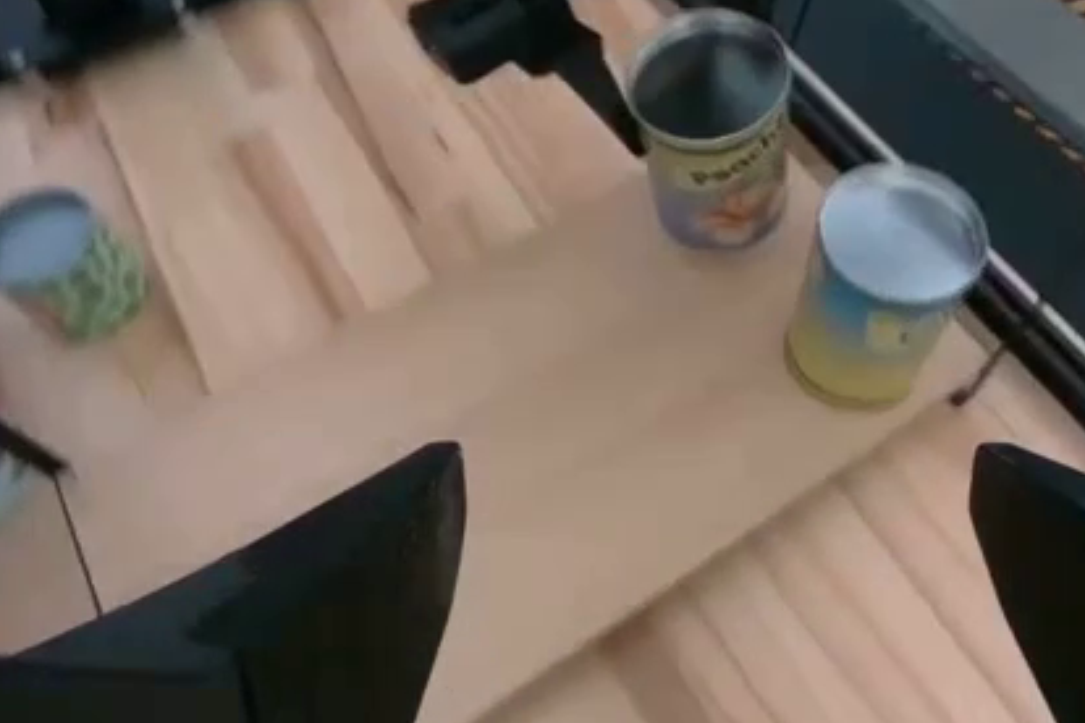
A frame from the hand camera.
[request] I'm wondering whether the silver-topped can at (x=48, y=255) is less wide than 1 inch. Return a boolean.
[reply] False
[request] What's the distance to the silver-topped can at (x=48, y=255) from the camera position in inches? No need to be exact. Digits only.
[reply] 17
